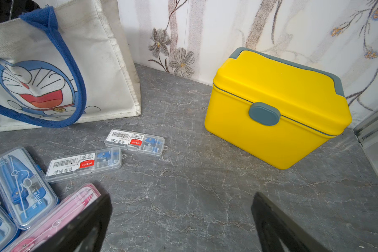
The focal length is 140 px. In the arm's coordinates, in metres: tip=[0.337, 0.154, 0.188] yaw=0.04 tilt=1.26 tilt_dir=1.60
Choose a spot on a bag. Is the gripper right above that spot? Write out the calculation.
Bag: at (106, 65)
Where the gripper would land: (174, 244)
Gap right in the picture ≈ -0.143 m
Gap up in the picture ≈ 0.233 m
Picture right, in the arm's axes = (cos(yaw), sin(yaw)) = (cos(0.04), sin(0.04)) = (0.999, 0.040)
Picture up, in the arm's axes = (-sin(yaw), cos(yaw)) = (-0.040, 0.999)
Move = gap right · picture right + gap up · picture up = -0.143 · (0.999, 0.040) + 0.233 · (-0.040, 0.999) = (-0.152, 0.227) m
Target = tip + move = (0.337, 0.154) + (-0.152, 0.227) = (0.185, 0.381) m
Distance to move = √((-0.152)² + 0.227²) = 0.273 m
Lined up (within 0.02 m)? 0.273 ≥ 0.02, so no
